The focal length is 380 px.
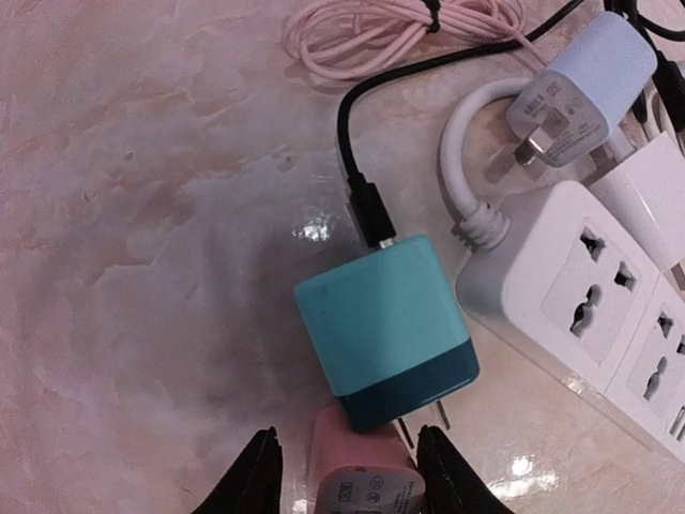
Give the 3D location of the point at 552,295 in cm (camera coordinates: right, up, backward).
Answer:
(6.0, -1.1, -9.6)

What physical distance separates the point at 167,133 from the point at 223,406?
96mm

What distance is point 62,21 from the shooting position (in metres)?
0.114

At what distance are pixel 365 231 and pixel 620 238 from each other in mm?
83

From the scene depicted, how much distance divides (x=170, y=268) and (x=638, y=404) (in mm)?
172

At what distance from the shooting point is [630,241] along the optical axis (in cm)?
9.9

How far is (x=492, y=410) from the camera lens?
4.94 inches

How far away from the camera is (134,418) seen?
11.5cm

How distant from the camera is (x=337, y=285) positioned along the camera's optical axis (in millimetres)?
96

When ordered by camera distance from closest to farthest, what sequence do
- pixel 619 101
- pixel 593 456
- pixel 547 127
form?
pixel 619 101 → pixel 547 127 → pixel 593 456

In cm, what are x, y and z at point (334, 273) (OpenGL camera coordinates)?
(-0.2, -0.4, -9.7)

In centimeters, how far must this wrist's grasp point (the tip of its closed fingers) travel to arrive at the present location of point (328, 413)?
2.0

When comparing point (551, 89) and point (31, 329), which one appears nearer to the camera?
point (551, 89)

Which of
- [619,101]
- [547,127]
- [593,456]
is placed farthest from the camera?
[593,456]

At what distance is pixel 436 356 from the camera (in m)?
0.095

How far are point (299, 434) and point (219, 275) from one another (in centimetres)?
6.0

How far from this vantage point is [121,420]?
0.375ft

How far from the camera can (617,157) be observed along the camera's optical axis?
11.9cm

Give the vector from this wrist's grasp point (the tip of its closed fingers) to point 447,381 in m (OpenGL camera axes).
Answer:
(0.027, 0.017, -0.001)

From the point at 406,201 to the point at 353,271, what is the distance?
0.040m

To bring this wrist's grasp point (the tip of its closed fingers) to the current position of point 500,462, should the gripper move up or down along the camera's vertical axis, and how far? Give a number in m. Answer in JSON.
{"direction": "down", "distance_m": 0.030}

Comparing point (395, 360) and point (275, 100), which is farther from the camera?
point (275, 100)

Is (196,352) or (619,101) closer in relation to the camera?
(619,101)

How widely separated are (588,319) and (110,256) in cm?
15.9

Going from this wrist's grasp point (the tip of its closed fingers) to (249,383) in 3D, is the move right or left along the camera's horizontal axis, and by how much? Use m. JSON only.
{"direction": "left", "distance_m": 0.032}

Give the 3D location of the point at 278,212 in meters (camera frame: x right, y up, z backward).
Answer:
(-0.021, 0.015, -0.121)

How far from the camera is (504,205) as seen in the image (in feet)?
0.400
